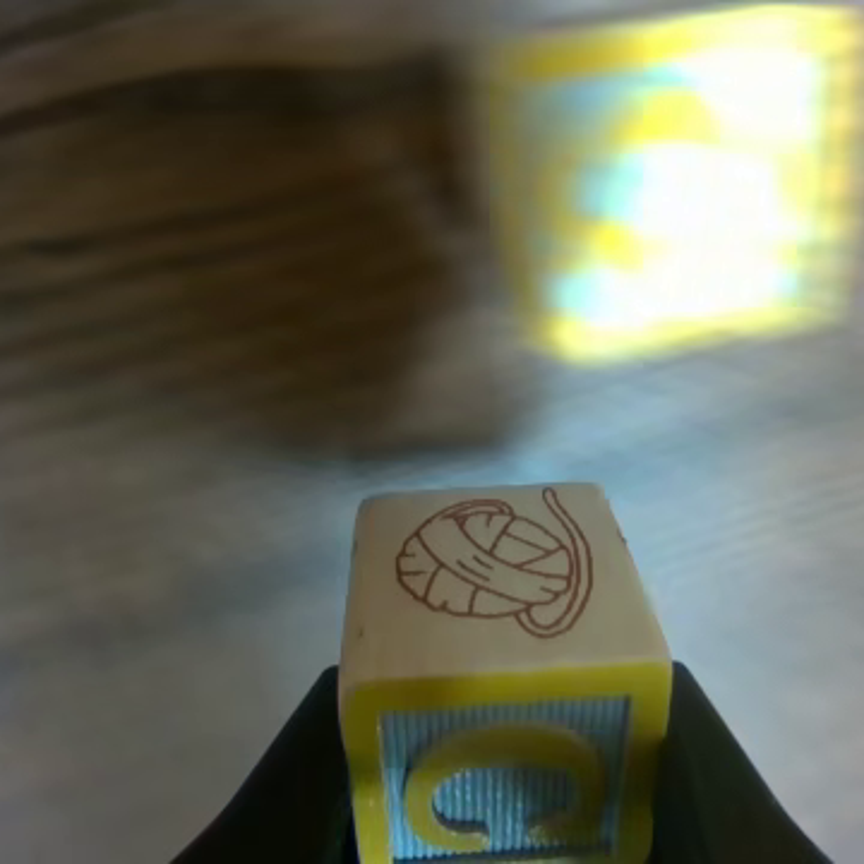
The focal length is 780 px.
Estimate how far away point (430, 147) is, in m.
0.09
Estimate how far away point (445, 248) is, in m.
0.10
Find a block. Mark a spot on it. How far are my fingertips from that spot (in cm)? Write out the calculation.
Where the fingertips would meet: pixel (484, 709), depth: about 9.5 cm
Block: pixel (502, 649), depth: about 7.1 cm
Ahead = object depth - fingertip depth = 7.1 - 9.5 = -2.4 cm
Right of the fingertips: about 0.2 cm
Down from the fingertips: about -1.4 cm
Distance = sqrt(ahead^2 + right^2 + down^2) = sqrt((-2.4)^2 + 0.2^2 + (-1.4)^2) = 2.8 cm
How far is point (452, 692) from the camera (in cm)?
6.9
